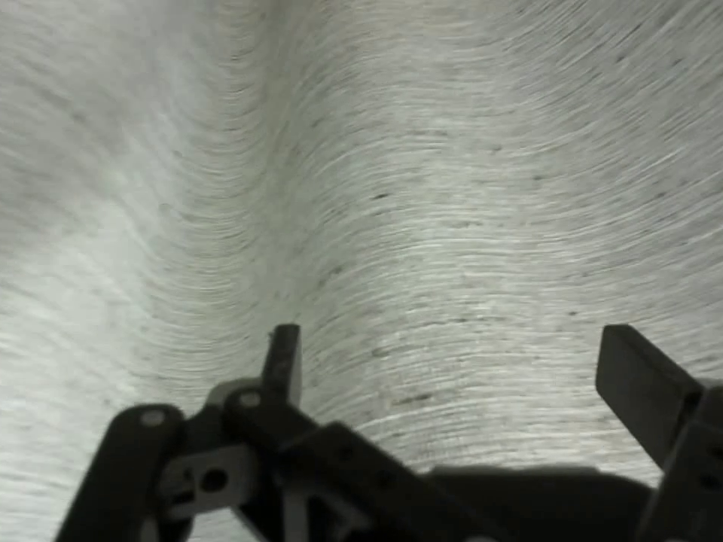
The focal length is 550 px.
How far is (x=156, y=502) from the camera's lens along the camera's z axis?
0.297ft

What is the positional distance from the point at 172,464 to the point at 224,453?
13mm

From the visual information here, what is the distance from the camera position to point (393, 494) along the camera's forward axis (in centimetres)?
8.2

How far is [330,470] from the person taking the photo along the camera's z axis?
0.087 m

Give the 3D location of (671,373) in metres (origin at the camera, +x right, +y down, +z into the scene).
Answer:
(0.071, 0.024, 0.130)

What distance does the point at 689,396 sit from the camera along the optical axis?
12.5cm

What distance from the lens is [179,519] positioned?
0.108m

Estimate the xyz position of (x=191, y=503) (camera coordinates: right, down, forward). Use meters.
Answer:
(-0.035, 0.048, 0.112)

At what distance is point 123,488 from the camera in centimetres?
8.8

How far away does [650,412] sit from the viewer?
5.34 inches

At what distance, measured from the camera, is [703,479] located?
0.283ft

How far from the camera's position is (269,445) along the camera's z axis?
0.099 m

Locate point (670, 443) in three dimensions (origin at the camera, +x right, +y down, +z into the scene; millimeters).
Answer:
(71, 40, 130)

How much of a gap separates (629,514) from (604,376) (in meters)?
0.077
